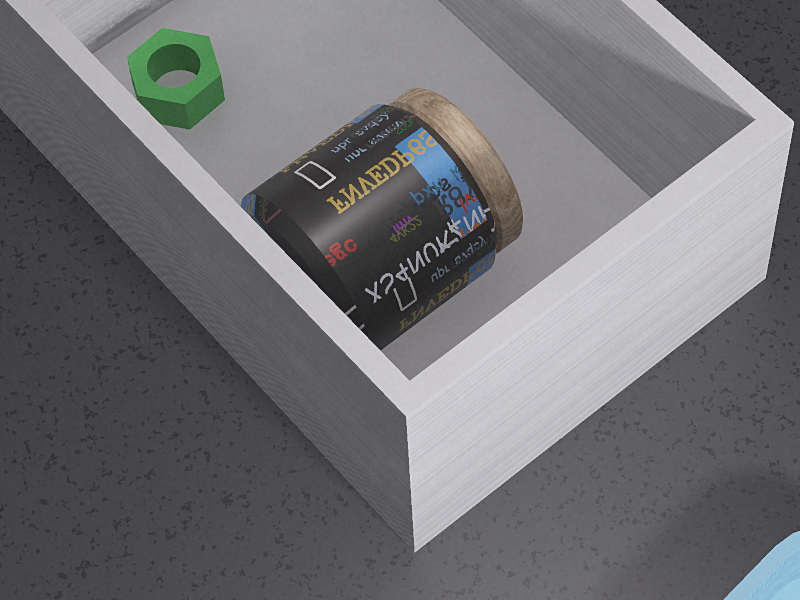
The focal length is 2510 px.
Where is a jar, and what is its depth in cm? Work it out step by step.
Position in the image: (393, 211)
Edge pixels: (334, 132), (455, 294)
Size in the image = √((455 − 334)² + (294 − 132)²) = 202 px
Physical size ≈ 8.4 cm
Depth = focal length × physical size ÷ size in the image = 2510 × 8.4 ÷ 202 = 104.4 cm
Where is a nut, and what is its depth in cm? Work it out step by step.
Position in the image: (175, 57)
Edge pixels: (162, 28), (190, 128)
Size in the image = √((190 − 162)² + (128 − 28)²) = 104 px
Physical size ≈ 4.8 cm
Depth = focal length × physical size ÷ size in the image = 2510 × 4.8 ÷ 104 = 115.8 cm
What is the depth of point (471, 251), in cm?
103.8
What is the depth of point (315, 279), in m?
1.014
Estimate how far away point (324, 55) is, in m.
1.158
